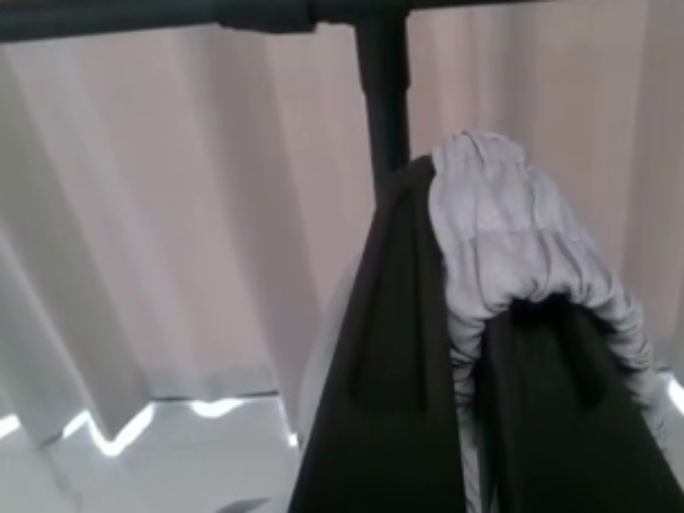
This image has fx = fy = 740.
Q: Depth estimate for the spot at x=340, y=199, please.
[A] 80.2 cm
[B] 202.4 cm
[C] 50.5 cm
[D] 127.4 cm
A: D
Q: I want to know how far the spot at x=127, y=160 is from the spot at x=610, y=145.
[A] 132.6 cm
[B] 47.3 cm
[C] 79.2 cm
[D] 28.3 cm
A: C
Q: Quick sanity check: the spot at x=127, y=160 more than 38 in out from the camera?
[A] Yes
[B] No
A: A
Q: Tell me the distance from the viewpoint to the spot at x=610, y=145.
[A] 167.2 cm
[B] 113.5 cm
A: B
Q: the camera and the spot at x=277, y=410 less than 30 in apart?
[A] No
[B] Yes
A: A
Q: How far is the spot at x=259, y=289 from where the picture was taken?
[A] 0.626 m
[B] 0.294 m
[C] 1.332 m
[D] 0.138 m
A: C
